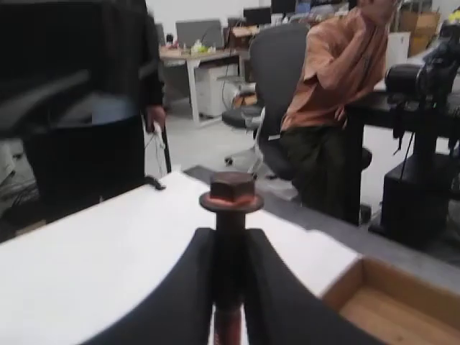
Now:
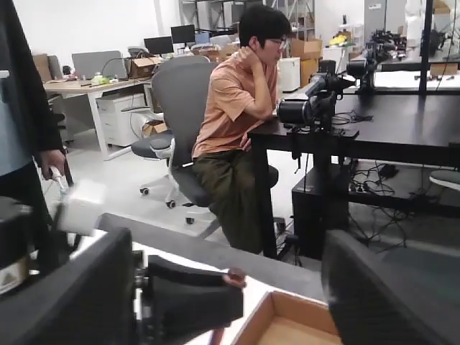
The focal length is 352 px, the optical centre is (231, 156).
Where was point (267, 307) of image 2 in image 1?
[356, 272]
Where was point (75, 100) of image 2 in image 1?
[174, 68]
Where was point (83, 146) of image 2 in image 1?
[177, 113]
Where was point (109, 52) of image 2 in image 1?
[210, 21]
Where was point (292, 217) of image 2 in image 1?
[381, 204]
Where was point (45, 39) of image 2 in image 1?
[153, 8]
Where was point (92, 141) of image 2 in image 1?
[186, 109]
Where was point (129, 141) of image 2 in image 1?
[219, 111]
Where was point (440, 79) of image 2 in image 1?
out of view
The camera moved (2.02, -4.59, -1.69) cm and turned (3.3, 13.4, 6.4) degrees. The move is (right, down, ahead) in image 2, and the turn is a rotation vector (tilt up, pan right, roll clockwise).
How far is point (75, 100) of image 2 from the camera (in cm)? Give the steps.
Same point in image 1: (174, 68)
Lens distortion: small
Corrected for the turn = (174, 68) rotated by (-3.3, -13.4, -6.4) degrees = (77, 96)
Parallax in y = 96 - 100 = -4 px, too small to triangulate
Depth: about 389.1 cm
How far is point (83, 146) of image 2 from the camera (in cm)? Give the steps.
Same point in image 1: (177, 113)
Lens distortion: small
Corrected for the turn = (177, 113) rotated by (-3.3, -13.4, -6.4) degrees = (85, 143)
Parallax in y = 143 - 146 = -3 px, too small to triangulate
Depth: about 399.9 cm
